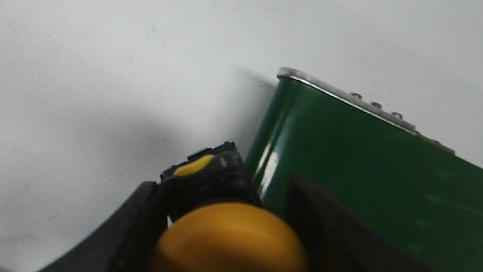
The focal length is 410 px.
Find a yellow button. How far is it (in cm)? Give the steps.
Pixel: (195, 166)
Edge pixels: (174, 175), (213, 158)
Span in pixels = sqrt((213 - 174)^2 + (175 - 158)^2) = 43 px
True span: about 1.3 cm
Depth = focal length * true span / span in pixels = 410 * 1.3 / 43 = 12.4 cm
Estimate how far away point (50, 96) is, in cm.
25.4
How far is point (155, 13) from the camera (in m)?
0.268
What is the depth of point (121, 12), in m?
0.263
